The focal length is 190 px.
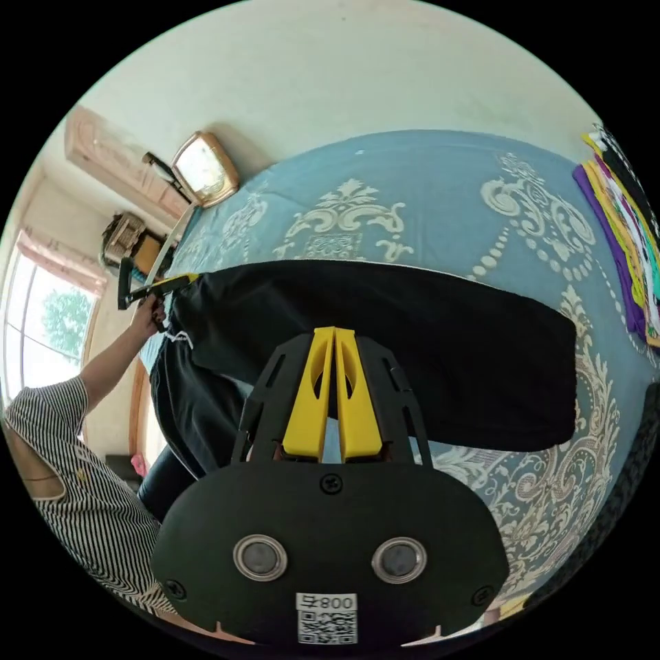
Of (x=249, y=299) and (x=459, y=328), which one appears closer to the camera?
(x=459, y=328)

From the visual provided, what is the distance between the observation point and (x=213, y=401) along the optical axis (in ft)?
0.975

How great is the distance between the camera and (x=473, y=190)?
214 millimetres

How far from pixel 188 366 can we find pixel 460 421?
50.3 centimetres

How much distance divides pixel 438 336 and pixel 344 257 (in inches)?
7.17

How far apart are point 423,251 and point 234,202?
2.494ft

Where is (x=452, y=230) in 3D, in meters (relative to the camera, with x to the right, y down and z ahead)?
(0.171, -0.147, 0.218)

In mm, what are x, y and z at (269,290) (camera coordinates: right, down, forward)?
(-110, -77, 324)

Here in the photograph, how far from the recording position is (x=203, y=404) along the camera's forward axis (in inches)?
12.34

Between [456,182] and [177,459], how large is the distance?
32.56 inches

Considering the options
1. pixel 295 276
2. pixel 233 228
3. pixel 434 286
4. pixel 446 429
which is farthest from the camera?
pixel 233 228

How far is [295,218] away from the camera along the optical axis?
1.230 ft

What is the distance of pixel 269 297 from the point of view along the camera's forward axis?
319 millimetres

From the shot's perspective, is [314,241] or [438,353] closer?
[438,353]

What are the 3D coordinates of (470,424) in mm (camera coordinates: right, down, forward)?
(141, 92, 154)

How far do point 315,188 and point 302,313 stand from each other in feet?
1.103

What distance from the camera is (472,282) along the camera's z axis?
18.7 cm

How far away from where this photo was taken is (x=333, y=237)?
12.20 inches

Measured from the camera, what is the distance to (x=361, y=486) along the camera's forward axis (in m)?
0.044

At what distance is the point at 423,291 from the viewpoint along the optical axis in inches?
8.34

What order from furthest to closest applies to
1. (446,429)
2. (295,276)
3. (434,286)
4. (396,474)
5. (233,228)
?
(233,228), (295,276), (434,286), (446,429), (396,474)

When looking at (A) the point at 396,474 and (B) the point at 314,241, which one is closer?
(A) the point at 396,474

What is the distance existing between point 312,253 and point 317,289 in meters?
0.086
